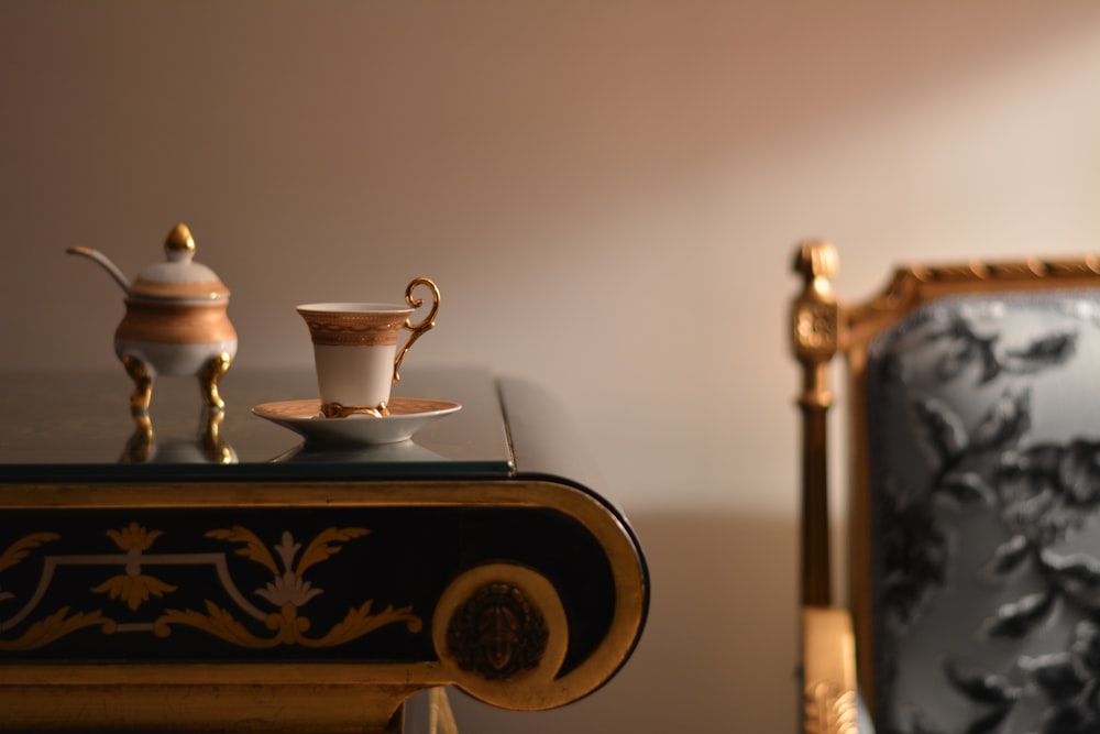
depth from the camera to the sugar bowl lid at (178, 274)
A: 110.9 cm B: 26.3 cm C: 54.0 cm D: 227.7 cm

A

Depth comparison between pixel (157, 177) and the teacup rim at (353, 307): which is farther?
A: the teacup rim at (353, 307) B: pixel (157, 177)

B

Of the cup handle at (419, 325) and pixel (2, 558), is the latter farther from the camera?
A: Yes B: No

B

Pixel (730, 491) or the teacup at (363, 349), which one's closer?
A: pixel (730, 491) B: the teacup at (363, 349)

B

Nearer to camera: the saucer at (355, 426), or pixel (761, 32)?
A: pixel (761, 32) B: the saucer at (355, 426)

B

